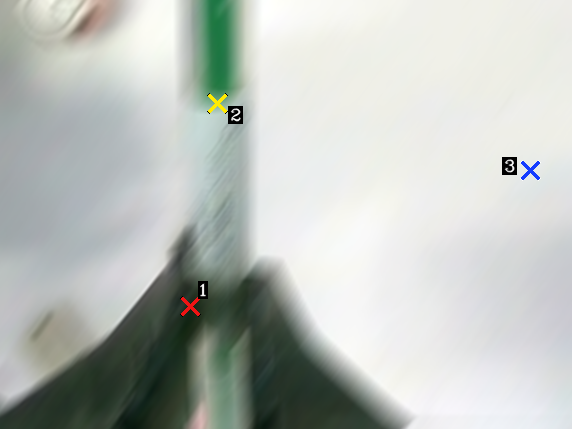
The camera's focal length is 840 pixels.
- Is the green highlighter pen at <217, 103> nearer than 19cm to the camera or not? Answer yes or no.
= yes
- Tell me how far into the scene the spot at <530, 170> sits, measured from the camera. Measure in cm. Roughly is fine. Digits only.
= 35
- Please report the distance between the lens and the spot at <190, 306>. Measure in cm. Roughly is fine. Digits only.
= 12
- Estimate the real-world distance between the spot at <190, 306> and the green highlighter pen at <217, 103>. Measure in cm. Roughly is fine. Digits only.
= 3
